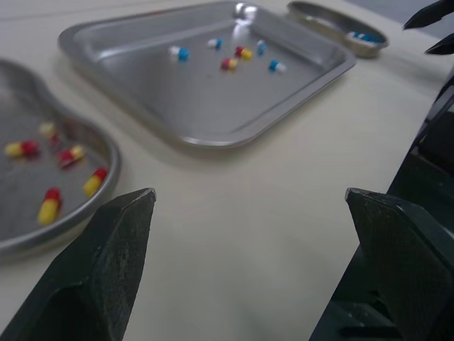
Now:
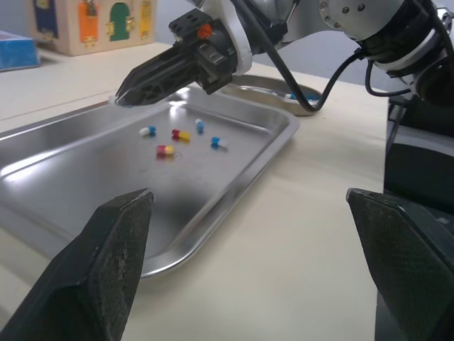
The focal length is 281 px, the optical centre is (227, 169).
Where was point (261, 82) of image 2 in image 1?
[327, 14]
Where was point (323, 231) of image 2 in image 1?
[348, 155]
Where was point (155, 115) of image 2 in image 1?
[222, 30]
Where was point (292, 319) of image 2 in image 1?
[307, 201]
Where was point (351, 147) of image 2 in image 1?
[398, 96]
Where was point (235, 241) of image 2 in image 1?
[275, 144]
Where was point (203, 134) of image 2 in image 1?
[263, 56]
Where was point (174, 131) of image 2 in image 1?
[237, 48]
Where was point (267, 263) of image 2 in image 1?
[297, 164]
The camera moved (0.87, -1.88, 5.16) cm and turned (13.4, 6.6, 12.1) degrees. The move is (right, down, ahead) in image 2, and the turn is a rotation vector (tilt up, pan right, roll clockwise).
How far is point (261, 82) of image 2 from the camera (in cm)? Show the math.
Match in image 1: (327, 14)
Lens distortion: small
Corrected for the turn = (327, 14) rotated by (-13.4, -6.6, -12.1) degrees = (261, 82)
Parallax in x = 261 − 261 = 0 px, too small to triangulate
Depth ≈ 51.7 cm
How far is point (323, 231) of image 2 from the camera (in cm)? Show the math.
Match in image 1: (348, 155)
Lens distortion: small
Corrected for the turn = (348, 155) rotated by (-13.4, -6.6, -12.1) degrees = (313, 199)
Parallax in y = 199 − 231 = -32 px
Pixels from centre = 199 − 169 = 30 px
Depth = (focal length × move down − pixels from centre × move ahead) ÷ parallax = (281 × (-1.88) − 30 × 5.16) ÷ (-32) = (-528.28 − 154.8) ÷ (-32) = -683.08 ÷ (-32) = 21.3 cm
